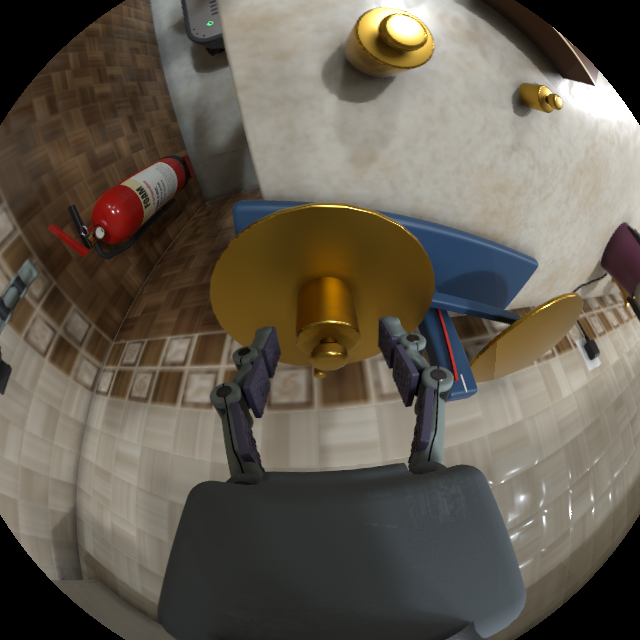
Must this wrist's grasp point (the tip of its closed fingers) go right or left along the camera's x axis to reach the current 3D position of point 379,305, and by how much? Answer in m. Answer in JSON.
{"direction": "right", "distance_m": 0.043}

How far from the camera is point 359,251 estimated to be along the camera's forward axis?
0.138 m

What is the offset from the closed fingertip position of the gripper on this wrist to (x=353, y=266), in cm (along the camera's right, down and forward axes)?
(1.7, -5.3, 0.9)

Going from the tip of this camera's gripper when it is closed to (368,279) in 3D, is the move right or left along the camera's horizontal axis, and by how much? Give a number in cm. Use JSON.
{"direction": "right", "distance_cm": 2.9}

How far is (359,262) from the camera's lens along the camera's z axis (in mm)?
145

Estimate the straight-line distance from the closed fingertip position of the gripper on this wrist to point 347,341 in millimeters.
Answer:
14

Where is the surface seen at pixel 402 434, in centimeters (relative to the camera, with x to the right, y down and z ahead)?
(10.8, 15.1, 25.7)

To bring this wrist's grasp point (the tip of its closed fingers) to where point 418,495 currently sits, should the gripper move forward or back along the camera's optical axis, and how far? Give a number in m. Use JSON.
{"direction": "back", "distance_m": 0.104}

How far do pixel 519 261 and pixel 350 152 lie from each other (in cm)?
27.6

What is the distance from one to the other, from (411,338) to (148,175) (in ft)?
2.309

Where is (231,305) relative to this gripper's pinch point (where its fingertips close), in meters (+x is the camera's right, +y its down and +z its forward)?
(-0.077, -0.029, 0.033)

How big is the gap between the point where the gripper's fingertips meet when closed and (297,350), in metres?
0.096

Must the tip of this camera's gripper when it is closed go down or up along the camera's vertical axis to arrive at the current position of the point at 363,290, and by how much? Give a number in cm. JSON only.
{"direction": "up", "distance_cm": 3.9}

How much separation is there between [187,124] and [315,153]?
107.9 centimetres

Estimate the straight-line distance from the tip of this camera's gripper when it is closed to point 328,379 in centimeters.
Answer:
19.6

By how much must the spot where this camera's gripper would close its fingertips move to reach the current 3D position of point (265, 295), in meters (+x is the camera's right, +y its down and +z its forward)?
(-0.046, -0.036, 0.027)

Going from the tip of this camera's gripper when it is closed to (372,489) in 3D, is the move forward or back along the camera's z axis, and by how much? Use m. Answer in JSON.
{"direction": "back", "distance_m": 0.100}

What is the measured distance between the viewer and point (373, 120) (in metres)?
0.136

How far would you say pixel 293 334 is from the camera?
206 millimetres

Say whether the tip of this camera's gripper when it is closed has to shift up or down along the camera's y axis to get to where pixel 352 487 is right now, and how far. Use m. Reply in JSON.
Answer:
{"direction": "down", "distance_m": 0.021}
